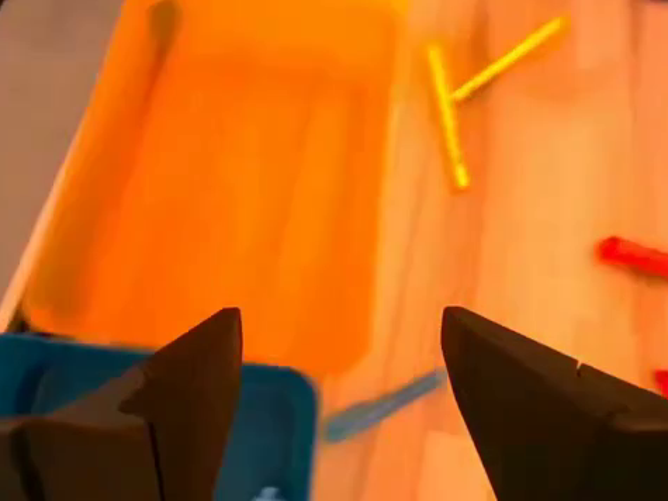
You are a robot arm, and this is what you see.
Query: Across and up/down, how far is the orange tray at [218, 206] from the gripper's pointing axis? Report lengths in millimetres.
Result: Left by 73 mm / down by 26 mm.
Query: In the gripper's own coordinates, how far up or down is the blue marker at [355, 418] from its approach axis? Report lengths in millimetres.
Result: Down by 139 mm.
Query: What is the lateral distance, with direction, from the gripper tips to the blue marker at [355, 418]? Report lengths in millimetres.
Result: Right by 21 mm.
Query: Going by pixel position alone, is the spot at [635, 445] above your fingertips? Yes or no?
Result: No.
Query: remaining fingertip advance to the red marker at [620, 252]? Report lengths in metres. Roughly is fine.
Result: 0.20 m.
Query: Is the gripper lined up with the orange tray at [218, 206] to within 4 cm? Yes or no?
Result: No.
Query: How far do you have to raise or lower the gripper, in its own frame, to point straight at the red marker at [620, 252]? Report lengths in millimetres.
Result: Down by 53 mm.
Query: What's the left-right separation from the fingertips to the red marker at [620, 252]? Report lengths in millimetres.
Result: Right by 210 mm.
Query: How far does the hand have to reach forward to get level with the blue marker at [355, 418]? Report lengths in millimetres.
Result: 134 mm.
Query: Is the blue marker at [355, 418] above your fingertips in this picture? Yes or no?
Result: No.
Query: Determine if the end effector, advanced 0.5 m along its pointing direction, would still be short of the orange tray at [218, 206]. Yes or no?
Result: No.
